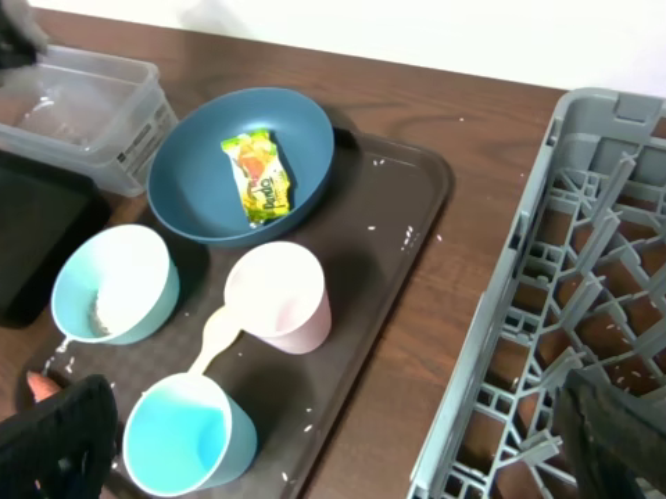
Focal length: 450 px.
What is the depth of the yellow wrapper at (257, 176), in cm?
45.9
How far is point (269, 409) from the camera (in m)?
0.375
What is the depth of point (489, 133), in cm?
47.6
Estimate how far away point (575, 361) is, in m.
0.263
